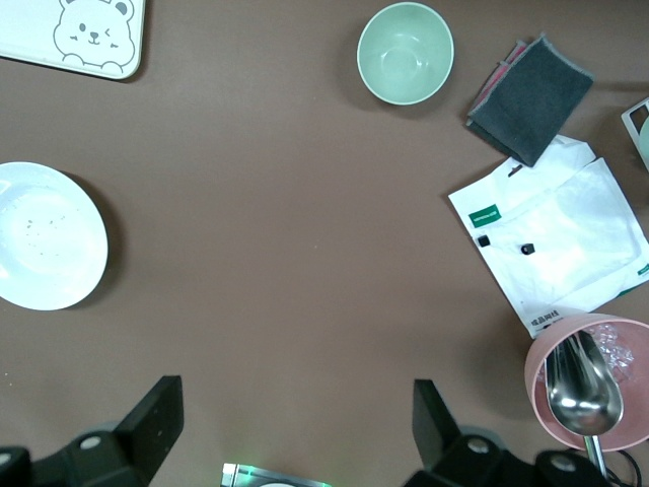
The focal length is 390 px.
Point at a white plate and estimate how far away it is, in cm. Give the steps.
Pixel: (53, 232)
Edge pixels: (53, 169), (53, 308)
Apparent size = 308 - 169 = 139 px
True size ≈ 21.0 cm
Depth = focal length * true size / apparent size = 390 * 21.0 / 139 = 58.9 cm
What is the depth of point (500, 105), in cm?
53.1
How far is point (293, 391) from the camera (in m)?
0.643
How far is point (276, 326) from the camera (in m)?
0.621
